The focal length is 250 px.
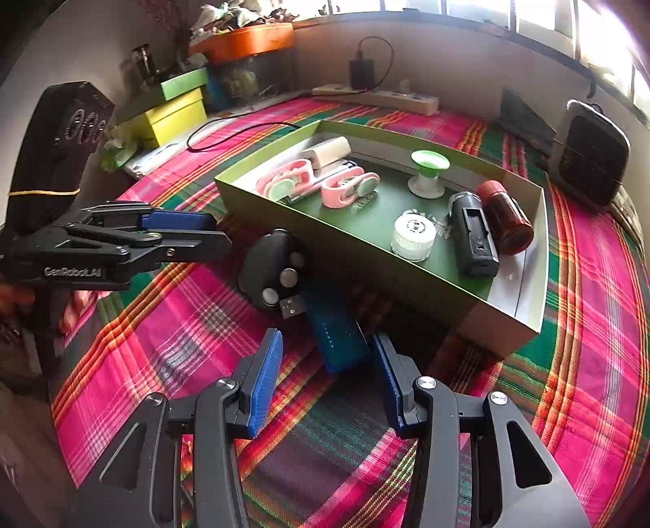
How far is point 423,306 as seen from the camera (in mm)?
127

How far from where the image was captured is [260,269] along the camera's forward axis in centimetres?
13.4

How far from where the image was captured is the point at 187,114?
426 mm

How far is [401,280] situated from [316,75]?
65.5 centimetres

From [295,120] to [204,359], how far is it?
0.381 metres

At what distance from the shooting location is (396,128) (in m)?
0.294

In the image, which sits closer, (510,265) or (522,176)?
(510,265)

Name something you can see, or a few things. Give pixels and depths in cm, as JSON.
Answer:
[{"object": "white cap", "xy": [412, 238], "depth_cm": 14.3}, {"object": "red bottle", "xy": [506, 217], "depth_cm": 13.6}, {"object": "green box", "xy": [325, 240], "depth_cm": 14.4}, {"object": "green-topped spool", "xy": [429, 173], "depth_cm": 17.8}, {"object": "round black gadget", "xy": [272, 264], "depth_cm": 13.6}]

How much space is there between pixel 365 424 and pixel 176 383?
0.109m

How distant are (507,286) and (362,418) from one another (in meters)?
0.126

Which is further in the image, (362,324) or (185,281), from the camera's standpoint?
(185,281)

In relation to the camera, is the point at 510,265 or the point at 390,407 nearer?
the point at 390,407

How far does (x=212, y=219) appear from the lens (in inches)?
7.17

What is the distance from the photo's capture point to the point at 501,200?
0.142m

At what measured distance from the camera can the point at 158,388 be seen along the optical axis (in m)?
0.118

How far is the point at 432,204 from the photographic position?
0.188m

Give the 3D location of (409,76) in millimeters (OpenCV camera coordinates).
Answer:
(184, -421, 390)

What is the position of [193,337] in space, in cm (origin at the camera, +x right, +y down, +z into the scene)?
(-8.2, 4.1, 13.9)
